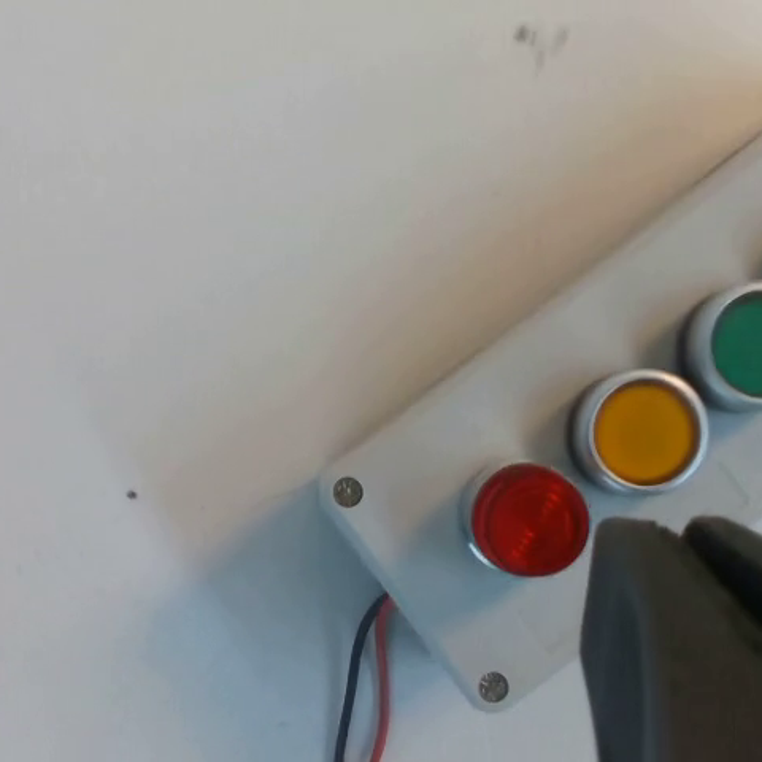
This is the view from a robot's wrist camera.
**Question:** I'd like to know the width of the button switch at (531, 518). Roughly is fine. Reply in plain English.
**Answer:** Somewhere near 0.03 m.

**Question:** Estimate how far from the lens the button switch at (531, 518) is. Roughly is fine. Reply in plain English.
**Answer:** The button switch at (531, 518) sits about 0.22 m away.

